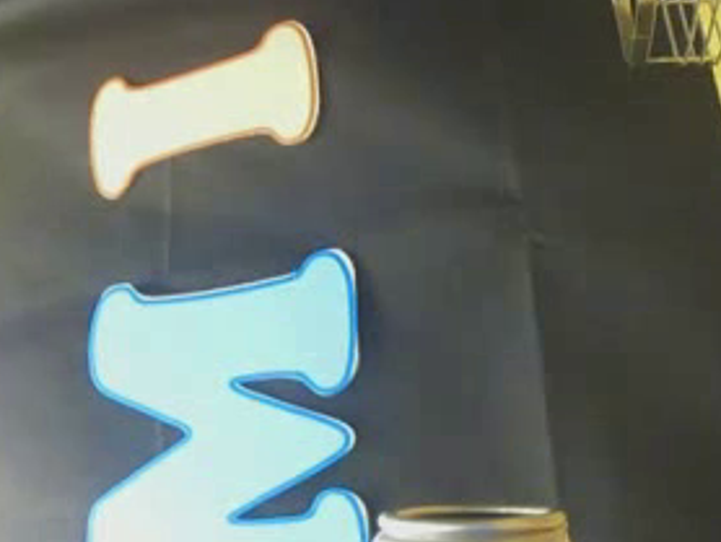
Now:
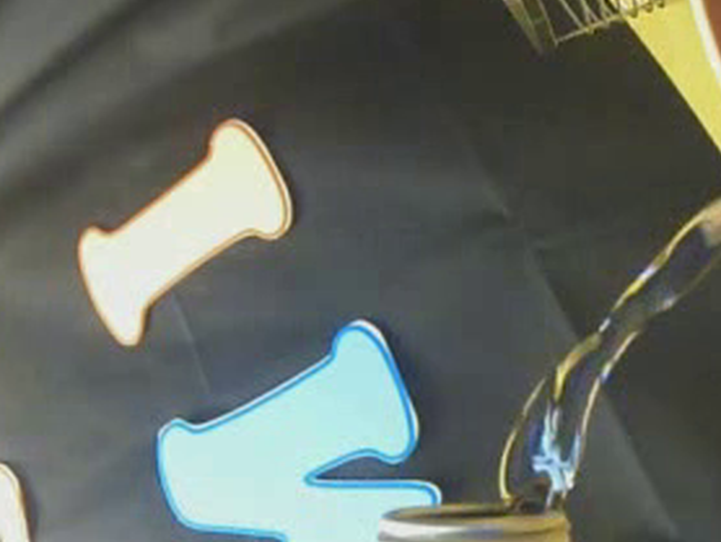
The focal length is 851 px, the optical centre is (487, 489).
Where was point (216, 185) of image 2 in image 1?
[252, 76]
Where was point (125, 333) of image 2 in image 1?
[109, 186]
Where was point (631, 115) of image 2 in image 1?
[668, 147]
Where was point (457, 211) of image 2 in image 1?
[476, 177]
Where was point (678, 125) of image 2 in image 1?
[712, 173]
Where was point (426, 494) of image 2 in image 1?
[340, 434]
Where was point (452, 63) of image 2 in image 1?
[534, 37]
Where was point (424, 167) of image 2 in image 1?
[462, 125]
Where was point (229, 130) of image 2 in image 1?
[286, 30]
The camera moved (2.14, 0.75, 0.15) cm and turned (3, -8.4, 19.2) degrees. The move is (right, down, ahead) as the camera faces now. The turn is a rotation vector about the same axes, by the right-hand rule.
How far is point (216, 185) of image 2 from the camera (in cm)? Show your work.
In image 1: (252, 76)
Lens distortion: too large to triangulate
Depth ≈ 78.6 cm
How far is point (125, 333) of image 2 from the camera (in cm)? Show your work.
In image 1: (109, 186)
Lens distortion: too large to triangulate
Depth ≈ 82.7 cm
